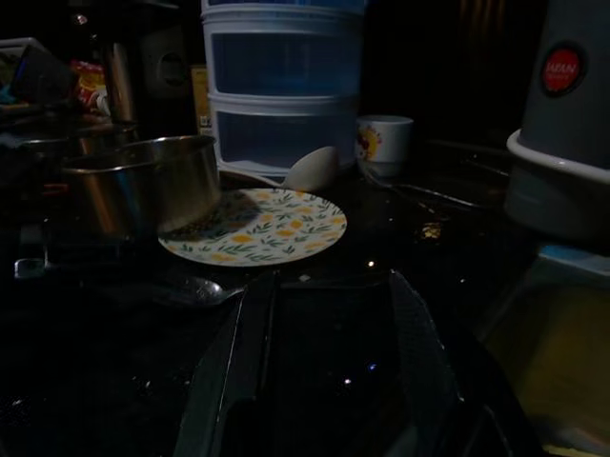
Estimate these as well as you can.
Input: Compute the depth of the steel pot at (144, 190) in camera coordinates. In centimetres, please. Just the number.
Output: 33.5
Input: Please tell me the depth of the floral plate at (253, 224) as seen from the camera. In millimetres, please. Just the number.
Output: 402
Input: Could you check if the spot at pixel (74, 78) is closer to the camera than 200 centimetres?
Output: Yes.
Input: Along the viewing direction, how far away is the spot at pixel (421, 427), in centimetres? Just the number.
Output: 7.8
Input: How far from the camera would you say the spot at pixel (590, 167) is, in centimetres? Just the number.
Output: 34.1
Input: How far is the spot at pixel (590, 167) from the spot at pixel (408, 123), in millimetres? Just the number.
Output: 244
